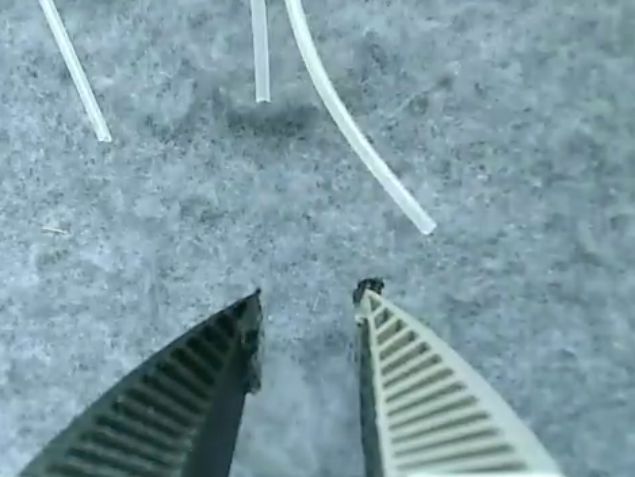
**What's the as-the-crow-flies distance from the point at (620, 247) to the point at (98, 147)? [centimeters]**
11.6 cm

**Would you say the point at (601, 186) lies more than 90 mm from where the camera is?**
yes

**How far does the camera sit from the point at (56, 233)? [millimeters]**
145 mm

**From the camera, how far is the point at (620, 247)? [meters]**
0.124 m

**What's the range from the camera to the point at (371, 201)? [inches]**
5.2 in

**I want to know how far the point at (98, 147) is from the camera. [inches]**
5.6 in

